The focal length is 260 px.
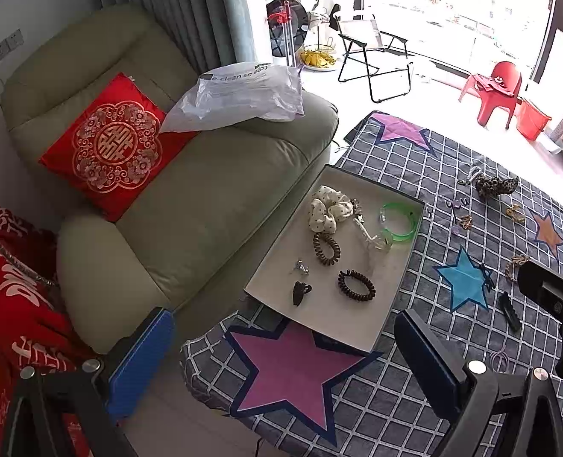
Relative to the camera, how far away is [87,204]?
0.714 metres

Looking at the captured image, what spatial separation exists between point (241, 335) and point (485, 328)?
1.377ft

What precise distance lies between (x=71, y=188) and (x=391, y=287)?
965 mm

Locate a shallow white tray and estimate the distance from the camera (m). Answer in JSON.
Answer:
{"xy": [382, 318], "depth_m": 0.346}

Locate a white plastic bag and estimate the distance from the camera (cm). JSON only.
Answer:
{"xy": [236, 96], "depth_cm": 74.3}

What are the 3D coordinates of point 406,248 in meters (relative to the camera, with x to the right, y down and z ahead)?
(0.222, 0.034, 0.430)

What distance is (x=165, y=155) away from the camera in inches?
29.94

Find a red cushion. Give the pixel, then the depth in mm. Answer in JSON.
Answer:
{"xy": [108, 152], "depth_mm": 661}

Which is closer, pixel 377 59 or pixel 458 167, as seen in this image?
pixel 458 167

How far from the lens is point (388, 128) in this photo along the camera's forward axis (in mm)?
614

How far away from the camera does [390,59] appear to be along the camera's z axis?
5.063 feet

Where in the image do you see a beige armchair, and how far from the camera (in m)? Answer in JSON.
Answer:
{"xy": [194, 207], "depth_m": 0.651}

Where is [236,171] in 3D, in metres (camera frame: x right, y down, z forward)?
(-0.121, -0.154, 0.693)

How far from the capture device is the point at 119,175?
2.234 ft

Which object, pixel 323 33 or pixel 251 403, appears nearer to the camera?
pixel 251 403

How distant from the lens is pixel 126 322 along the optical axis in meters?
0.488

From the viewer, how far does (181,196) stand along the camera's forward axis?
2.226 feet

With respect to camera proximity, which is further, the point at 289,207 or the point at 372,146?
the point at 289,207

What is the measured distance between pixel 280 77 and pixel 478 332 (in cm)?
82.6

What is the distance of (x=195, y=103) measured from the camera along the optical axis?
746 millimetres

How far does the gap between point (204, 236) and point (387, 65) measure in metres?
1.703
